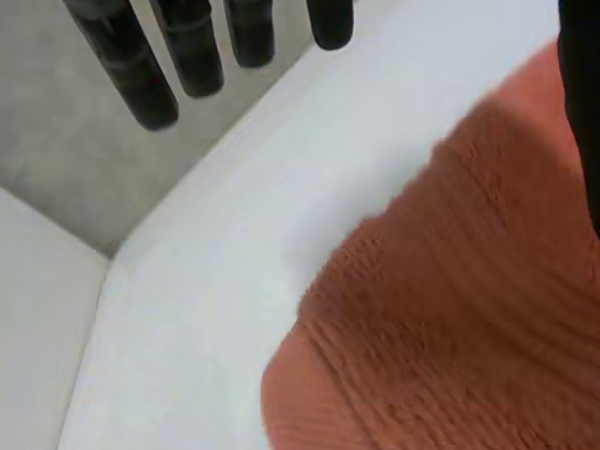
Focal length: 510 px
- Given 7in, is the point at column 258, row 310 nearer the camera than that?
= no
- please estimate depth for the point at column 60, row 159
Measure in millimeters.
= 608
